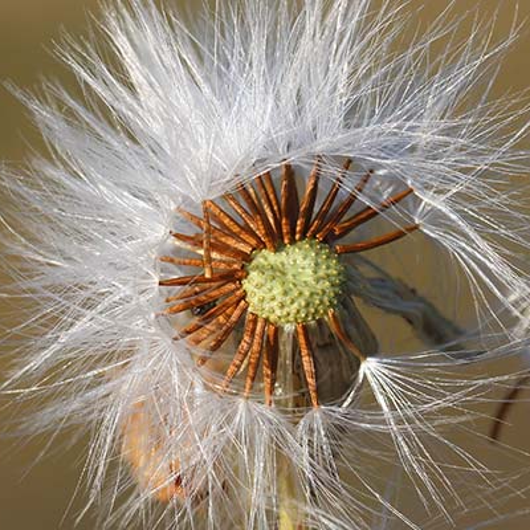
Q: Camera-to-spot at x=118, y=394 range, in m?
A: 0.105
Q: How far off is the yellow-green center at pixel x=294, y=282 from the spot at x=367, y=367, in m?
A: 0.007
Q: Give me the direct distance from the seed cluster at pixel x=273, y=270 to the spot at x=16, y=203. I need it in m.
A: 0.017
Q: what depth is the seed cluster at pixel x=273, y=270 at
I need it in m.
A: 0.099
Q: Compute the depth of the yellow-green center at pixel x=294, y=282 in camera coordinates. I need it in m.
A: 0.098
Q: Compute the depth of the spot at x=48, y=261 in camera coordinates. I need it in m.
A: 0.107
